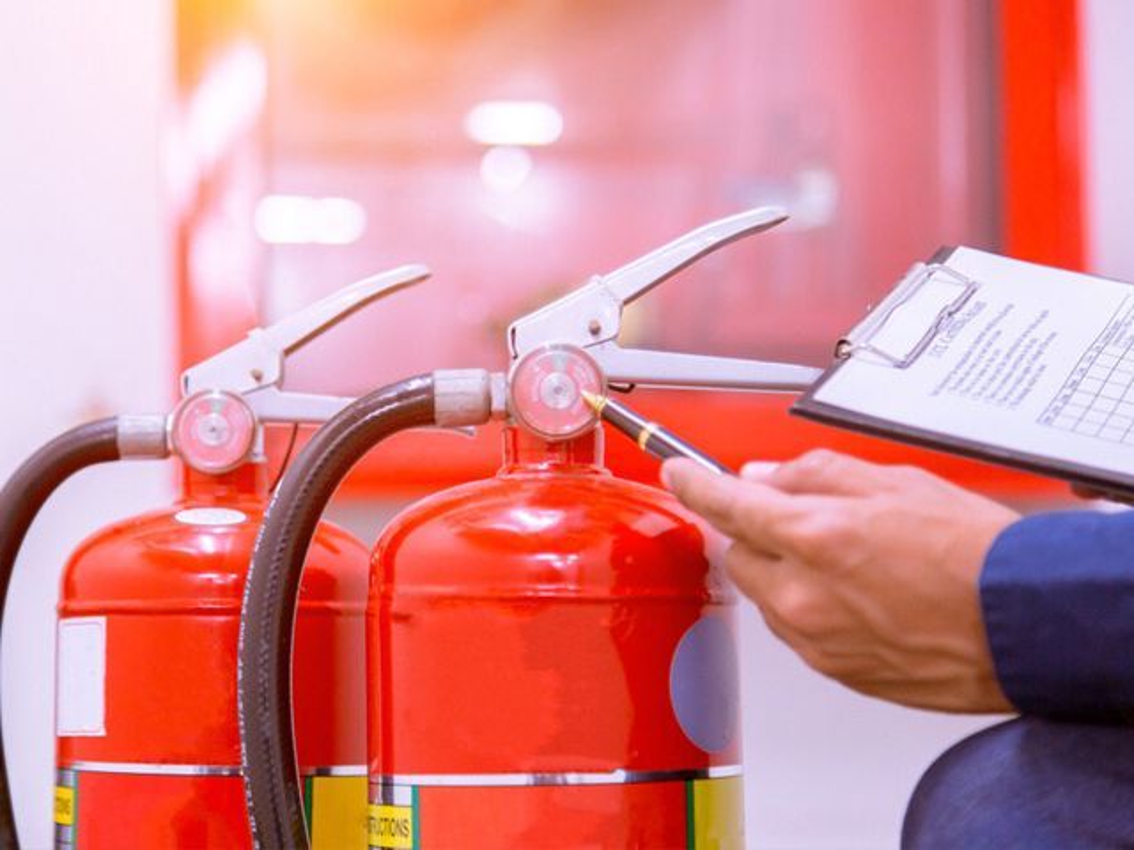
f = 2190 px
[request] Give me a length estimate for the metal squeeze lever at column 594, row 346. Measure in metres.
[reply] Roughly 0.138 metres
[request] Give the true size of the blue sticker on cylinder at column 706, row 684 along its longest axis. Measure in metres.
[reply] Roughly 0.056 metres
